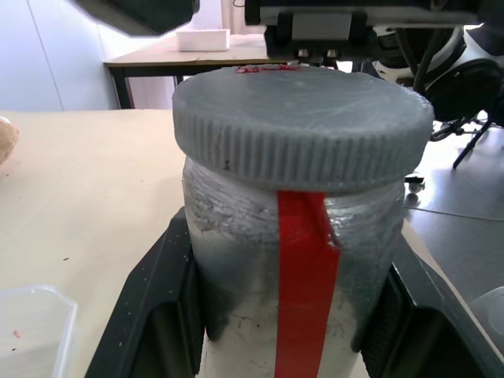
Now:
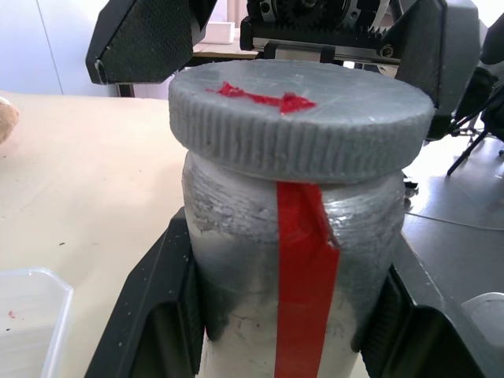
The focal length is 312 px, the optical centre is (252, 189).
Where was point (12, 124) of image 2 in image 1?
[13, 142]
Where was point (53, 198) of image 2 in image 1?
[55, 214]
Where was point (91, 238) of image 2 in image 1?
[94, 251]
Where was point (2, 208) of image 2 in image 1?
[5, 226]
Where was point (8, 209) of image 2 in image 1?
[11, 227]
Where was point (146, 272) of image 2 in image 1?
on the gripper
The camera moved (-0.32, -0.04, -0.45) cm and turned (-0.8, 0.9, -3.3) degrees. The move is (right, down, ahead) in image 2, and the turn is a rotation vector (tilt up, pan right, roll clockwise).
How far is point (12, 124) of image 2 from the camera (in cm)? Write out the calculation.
In image 1: (13, 142)
Lens distortion: small
With the camera's turn undone = (13, 142) rotated by (0.8, -0.9, 3.3) degrees = (8, 123)
Disparity in x = 8 - 12 = -4 px, too small to triangulate
Depth ~ 39.2 cm
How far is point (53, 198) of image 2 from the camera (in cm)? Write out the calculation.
In image 1: (55, 214)
Lens distortion: small
With the camera's turn undone = (55, 214) rotated by (0.8, -0.9, 3.3) degrees = (47, 198)
Disparity in x = 47 - 53 = -6 px, too small to triangulate
Depth ~ 34.4 cm
